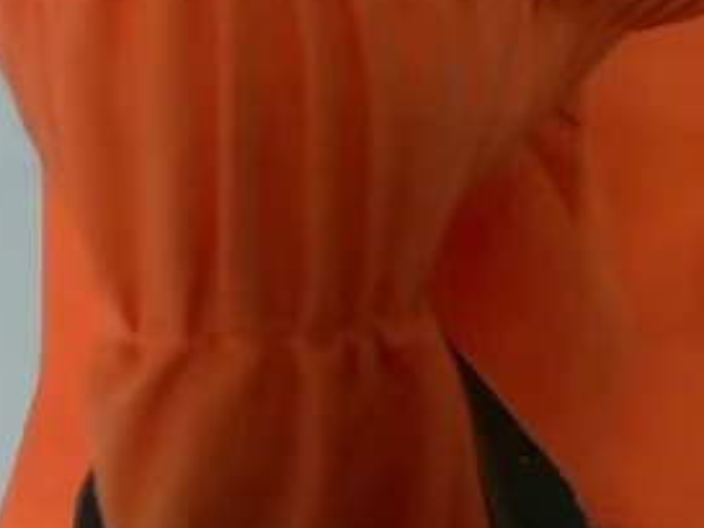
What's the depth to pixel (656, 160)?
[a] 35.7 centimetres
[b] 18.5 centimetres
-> b
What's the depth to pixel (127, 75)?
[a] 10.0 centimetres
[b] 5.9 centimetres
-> b
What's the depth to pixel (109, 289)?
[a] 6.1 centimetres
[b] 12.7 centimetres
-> a
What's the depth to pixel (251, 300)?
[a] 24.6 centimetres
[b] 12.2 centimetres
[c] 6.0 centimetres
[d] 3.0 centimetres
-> c
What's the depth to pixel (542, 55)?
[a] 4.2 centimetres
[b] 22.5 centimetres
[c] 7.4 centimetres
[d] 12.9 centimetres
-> c
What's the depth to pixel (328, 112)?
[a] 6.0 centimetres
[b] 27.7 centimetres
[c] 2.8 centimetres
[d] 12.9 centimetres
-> a
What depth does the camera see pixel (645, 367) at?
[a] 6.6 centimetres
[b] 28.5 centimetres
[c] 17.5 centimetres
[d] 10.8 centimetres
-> c
